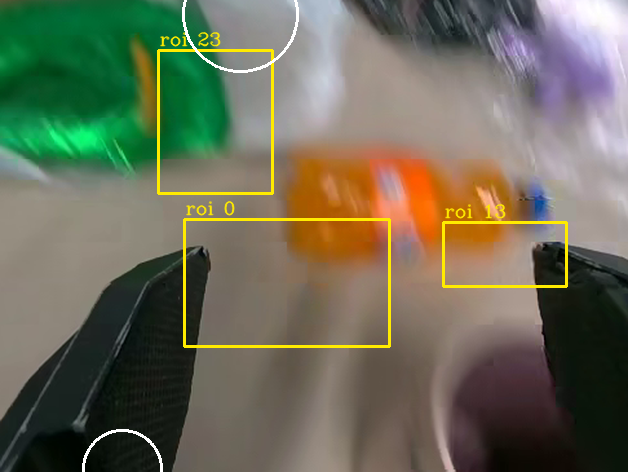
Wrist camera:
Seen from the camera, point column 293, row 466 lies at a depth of 22 centimeters.
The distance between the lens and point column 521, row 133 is 41 centimeters.
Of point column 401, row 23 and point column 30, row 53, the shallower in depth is point column 30, row 53.
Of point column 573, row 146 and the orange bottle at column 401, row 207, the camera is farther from point column 573, row 146.
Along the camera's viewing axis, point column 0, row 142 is 26 centimeters out.
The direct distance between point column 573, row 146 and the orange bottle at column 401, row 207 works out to 23 centimeters.
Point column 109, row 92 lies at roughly 27 centimeters from the camera.
